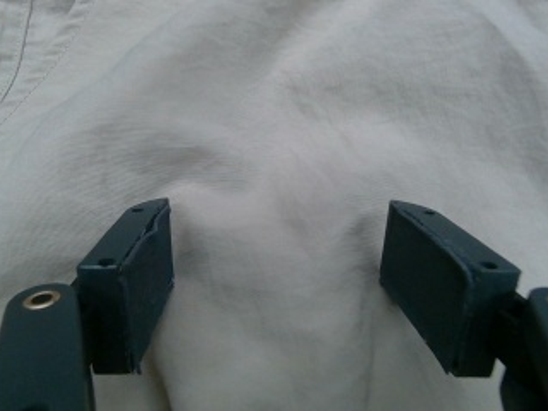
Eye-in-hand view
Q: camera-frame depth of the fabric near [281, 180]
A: 0.110 metres
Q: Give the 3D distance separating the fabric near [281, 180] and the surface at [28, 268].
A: 0.071 metres
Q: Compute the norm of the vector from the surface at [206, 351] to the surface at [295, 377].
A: 0.021 metres
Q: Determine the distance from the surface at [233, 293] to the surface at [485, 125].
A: 0.113 metres
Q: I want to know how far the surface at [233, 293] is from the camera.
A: 0.093 metres
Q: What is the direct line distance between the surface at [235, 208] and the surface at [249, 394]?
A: 0.047 metres
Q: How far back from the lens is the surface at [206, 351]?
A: 0.086 metres
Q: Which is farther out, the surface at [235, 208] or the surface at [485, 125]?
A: The surface at [485, 125]
